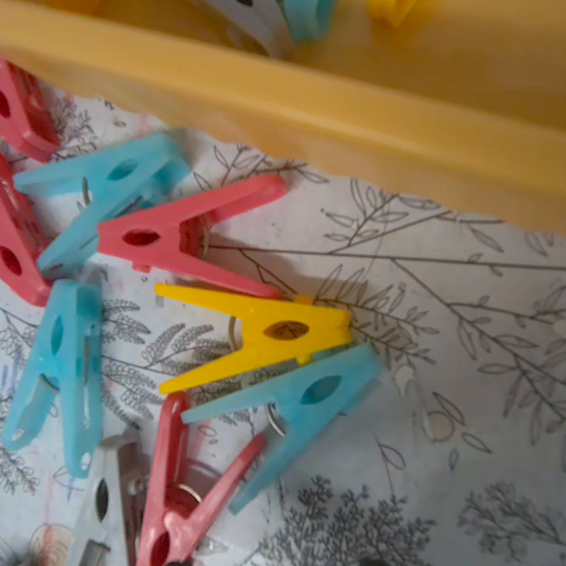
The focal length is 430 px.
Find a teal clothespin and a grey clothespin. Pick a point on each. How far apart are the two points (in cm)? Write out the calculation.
Teal clothespin: at (65, 355), depth ≈ 13.0 cm
Grey clothespin: at (112, 506), depth ≈ 12.6 cm
Gap across the image ≈ 4.4 cm
Depth gap = 13.0 − 12.6 = 0.4 cm
Straight-line distance = √(gap across the image² + depth gap²) = √(4.4² + 0.4²) = 4.4 cm
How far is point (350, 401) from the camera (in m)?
0.119
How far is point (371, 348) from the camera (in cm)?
11.7
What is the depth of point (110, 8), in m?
0.131
